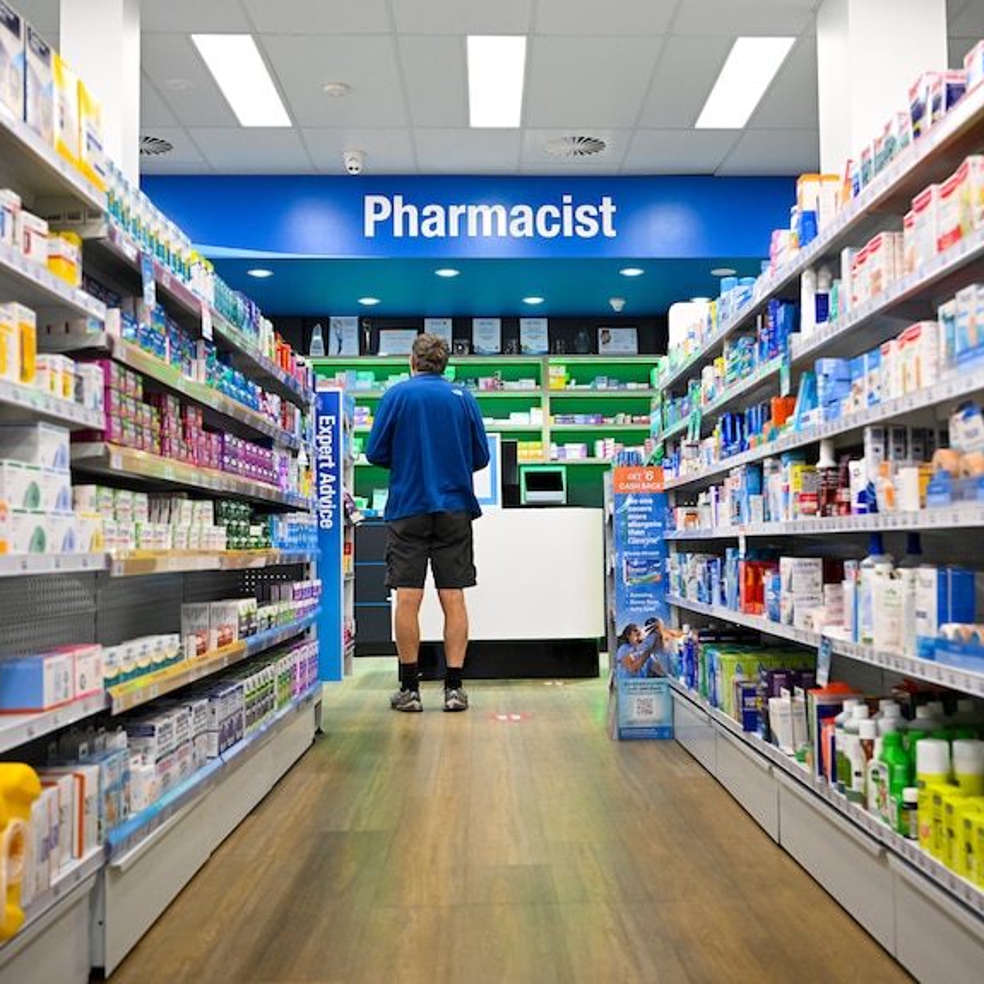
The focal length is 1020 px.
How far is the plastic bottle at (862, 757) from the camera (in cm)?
279.7
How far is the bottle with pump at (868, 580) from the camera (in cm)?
289.1
